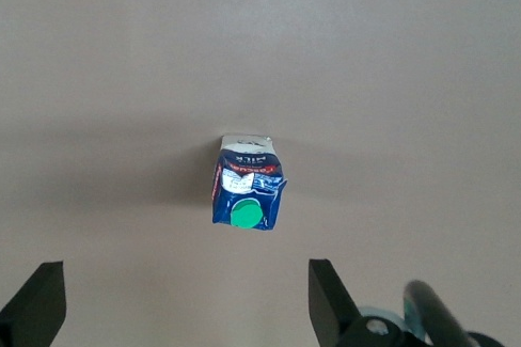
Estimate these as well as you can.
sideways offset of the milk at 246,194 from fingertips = Right: 4.7 cm.
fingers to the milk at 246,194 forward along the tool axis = 26.0 cm.
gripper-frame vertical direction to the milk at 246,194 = Down.
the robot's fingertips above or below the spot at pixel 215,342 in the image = Above.
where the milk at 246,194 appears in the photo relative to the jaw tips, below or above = Above.
